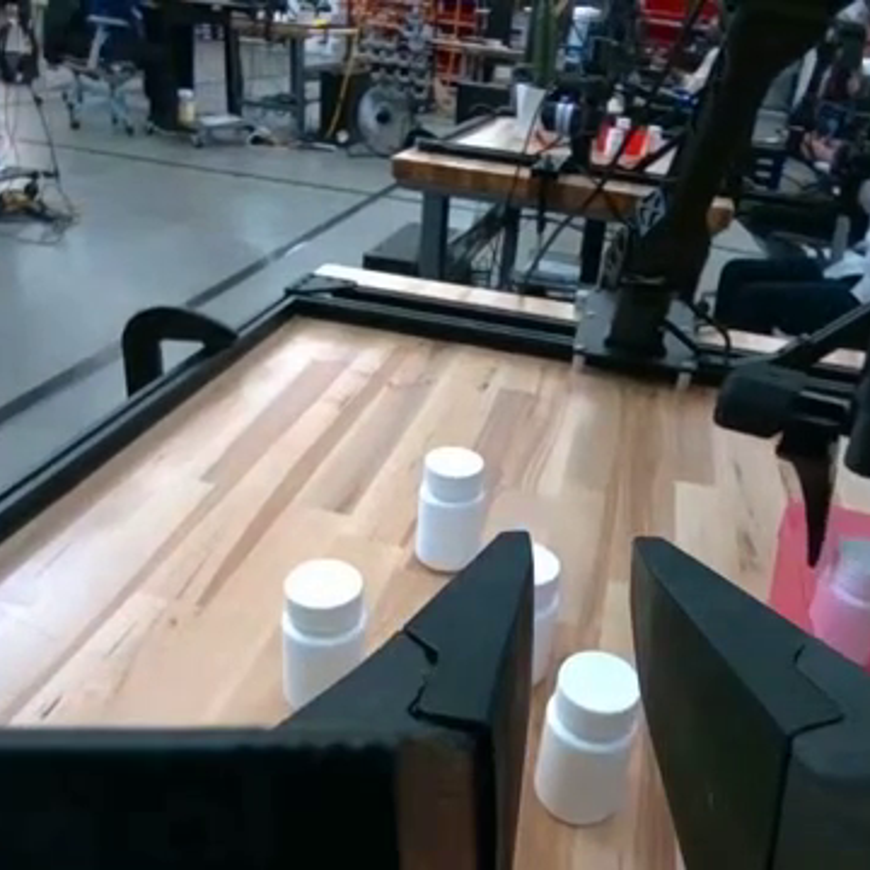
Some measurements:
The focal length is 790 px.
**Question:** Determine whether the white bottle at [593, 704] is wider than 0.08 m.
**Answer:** No

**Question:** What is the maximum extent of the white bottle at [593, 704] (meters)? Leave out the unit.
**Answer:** 0.077

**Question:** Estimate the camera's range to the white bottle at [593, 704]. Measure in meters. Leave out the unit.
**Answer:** 0.318

